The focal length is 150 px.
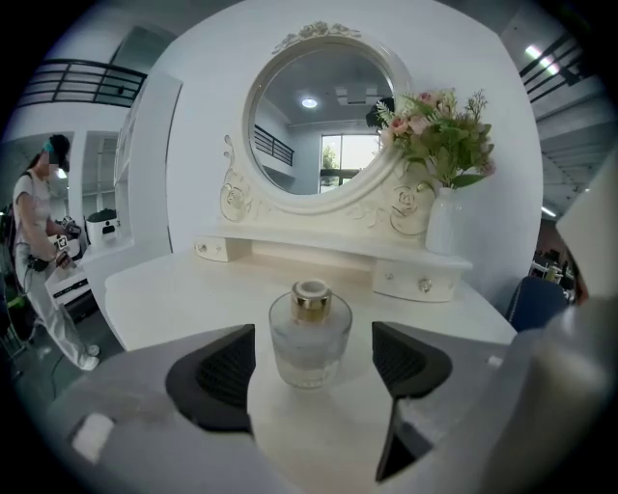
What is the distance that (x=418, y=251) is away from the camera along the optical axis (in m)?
0.25

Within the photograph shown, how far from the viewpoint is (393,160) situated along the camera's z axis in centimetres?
26.4

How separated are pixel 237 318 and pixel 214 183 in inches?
21.01

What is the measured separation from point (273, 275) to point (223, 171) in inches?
17.11

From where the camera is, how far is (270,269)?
0.34 m

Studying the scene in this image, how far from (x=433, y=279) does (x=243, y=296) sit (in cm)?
33.6

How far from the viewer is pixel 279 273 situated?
0.32 meters

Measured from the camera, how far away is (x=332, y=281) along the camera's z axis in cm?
29.6

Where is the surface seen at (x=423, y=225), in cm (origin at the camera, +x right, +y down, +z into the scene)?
(26.4, -5.7, 29.1)

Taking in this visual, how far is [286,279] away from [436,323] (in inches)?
11.06

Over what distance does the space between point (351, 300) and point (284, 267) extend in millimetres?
180

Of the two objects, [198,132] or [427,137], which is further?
[198,132]

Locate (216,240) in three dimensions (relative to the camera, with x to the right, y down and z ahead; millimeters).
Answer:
(-263, -24, 363)

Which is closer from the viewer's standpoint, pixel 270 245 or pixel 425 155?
pixel 425 155

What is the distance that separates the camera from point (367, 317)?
0.19 metres

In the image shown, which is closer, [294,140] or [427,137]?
[427,137]

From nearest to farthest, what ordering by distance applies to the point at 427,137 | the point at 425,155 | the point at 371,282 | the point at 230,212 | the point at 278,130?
the point at 427,137
the point at 425,155
the point at 371,282
the point at 278,130
the point at 230,212

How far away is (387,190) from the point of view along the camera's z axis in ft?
0.98

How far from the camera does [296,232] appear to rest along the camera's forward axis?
0.38 metres

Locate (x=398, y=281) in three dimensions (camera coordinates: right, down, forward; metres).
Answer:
(0.158, 0.058, 0.238)

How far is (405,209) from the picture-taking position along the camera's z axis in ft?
0.98

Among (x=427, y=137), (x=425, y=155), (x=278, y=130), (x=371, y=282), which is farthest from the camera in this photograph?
(x=278, y=130)

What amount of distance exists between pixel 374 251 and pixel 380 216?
0.12 m
